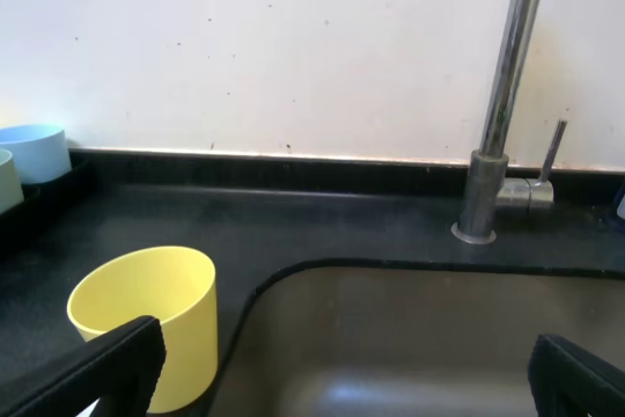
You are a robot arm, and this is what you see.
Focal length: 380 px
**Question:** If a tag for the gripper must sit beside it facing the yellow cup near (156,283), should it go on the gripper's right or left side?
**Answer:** Left.

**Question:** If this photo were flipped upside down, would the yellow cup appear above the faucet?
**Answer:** Yes.

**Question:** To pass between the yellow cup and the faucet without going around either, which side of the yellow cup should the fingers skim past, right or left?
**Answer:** Right.

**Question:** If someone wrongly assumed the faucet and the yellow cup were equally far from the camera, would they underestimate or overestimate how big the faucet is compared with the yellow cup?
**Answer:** Underestimate.

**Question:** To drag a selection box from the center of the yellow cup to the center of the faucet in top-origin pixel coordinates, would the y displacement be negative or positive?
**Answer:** Negative.

